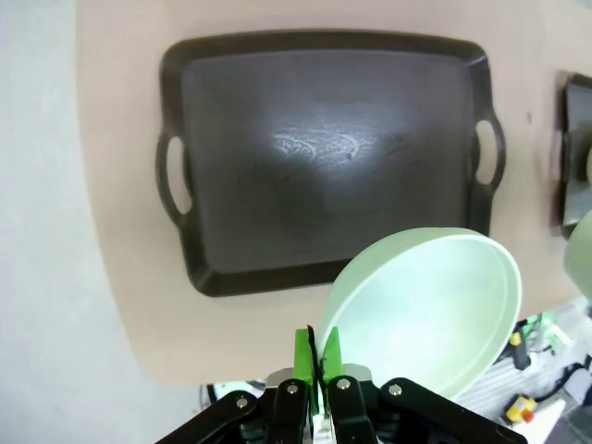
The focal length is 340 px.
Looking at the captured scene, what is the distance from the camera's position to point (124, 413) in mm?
1486

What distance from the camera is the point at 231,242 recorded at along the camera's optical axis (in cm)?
39.1

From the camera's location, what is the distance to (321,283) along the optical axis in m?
0.392

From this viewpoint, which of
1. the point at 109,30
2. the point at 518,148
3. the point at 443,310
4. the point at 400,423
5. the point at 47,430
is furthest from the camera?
the point at 47,430

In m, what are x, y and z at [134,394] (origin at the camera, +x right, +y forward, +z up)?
(-0.830, 1.444, -0.862)

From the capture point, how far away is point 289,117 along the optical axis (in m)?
0.357

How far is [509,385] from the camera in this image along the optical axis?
776 millimetres

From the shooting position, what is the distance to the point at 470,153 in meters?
0.395

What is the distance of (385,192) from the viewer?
0.395m

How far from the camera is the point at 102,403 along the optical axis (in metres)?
1.450

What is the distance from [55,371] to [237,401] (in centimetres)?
192.0

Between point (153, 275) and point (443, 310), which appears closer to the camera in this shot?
point (443, 310)

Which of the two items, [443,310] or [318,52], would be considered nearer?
[443,310]

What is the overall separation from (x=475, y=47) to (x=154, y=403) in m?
1.880

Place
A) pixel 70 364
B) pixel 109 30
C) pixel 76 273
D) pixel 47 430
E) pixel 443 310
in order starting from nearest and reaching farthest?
pixel 443 310 < pixel 109 30 < pixel 76 273 < pixel 70 364 < pixel 47 430

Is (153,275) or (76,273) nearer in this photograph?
(153,275)

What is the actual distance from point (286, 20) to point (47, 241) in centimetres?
135.8

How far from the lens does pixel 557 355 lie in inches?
27.04

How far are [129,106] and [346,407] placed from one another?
1.216 feet

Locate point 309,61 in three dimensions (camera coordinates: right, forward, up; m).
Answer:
(0.015, 0.342, 0.184)

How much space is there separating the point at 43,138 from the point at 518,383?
1875 mm

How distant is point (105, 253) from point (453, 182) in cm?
45.6

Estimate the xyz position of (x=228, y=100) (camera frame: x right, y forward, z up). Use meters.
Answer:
(-0.074, 0.345, 0.138)
